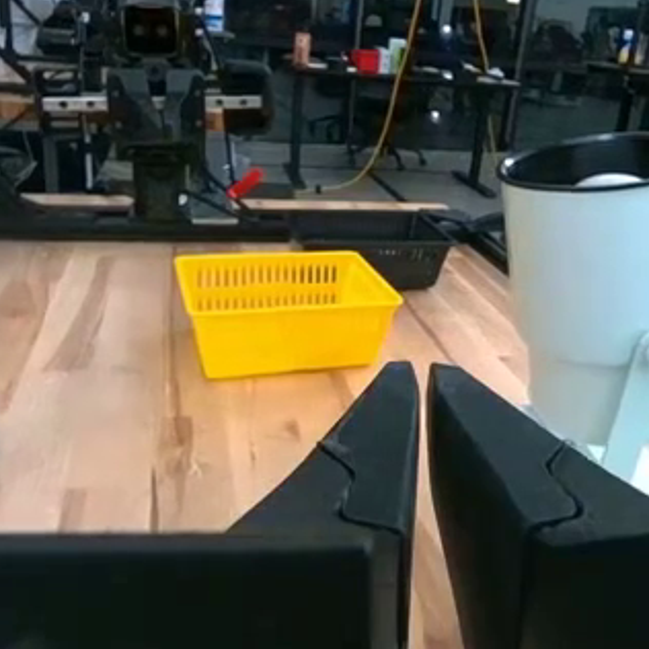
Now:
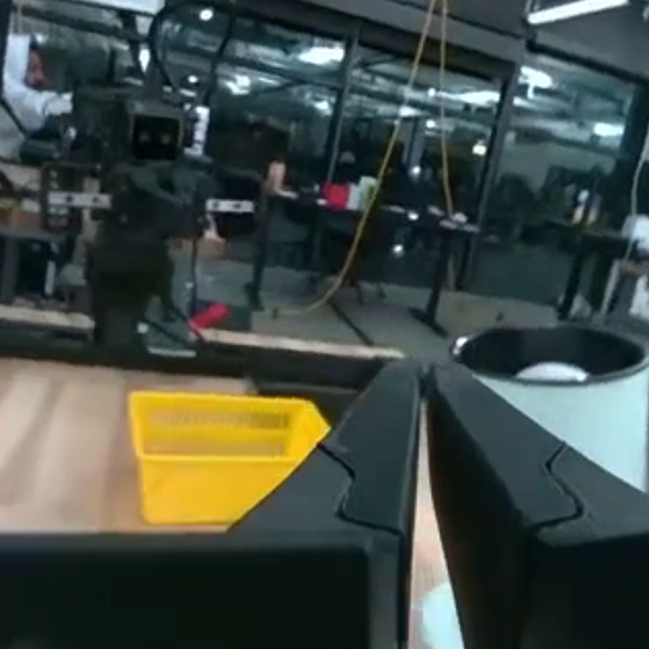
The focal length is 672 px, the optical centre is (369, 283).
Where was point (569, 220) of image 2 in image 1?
[615, 62]
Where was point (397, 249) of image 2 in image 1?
[433, 115]
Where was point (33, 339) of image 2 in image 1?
[78, 221]
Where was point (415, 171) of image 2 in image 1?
[447, 28]
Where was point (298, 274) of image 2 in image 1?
[336, 148]
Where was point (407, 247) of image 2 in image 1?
[444, 111]
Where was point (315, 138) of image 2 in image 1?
[338, 4]
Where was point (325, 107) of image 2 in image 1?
out of view
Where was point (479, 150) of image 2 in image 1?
out of view
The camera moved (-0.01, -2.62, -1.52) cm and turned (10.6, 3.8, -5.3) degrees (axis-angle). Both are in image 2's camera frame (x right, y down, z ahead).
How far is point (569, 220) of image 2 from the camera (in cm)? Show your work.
Same point in image 1: (615, 62)
Lens distortion: small
Without the rotation = (615, 62) rotated by (-10.6, -3.8, 5.3) degrees = (570, 216)
Disparity in y = 216 - 220 = -4 px, too small to triangulate
Depth: about 459.7 cm
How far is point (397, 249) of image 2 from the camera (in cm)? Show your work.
Same point in image 1: (433, 115)
Lens distortion: small
Without the rotation = (433, 115) rotated by (-10.6, -3.8, 5.3) degrees = (396, 247)
Disparity in y = 247 - 249 = -2 px, too small to triangulate
Depth: about 465.6 cm
